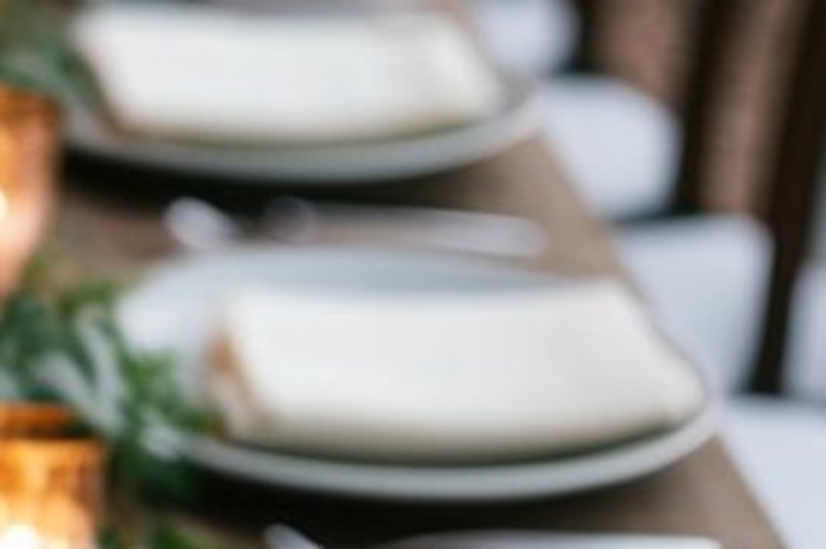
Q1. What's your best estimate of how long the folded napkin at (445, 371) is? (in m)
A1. approximately 0.18m

